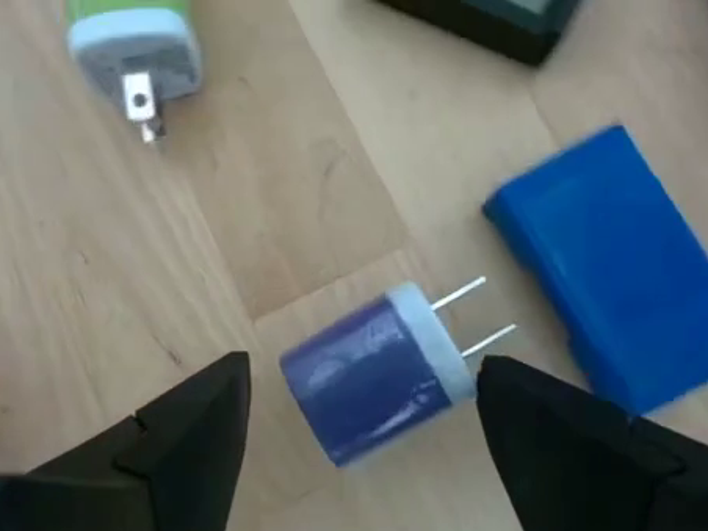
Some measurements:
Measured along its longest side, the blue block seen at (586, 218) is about 6cm.
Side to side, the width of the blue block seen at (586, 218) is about 3cm.
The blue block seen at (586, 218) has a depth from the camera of 11cm.
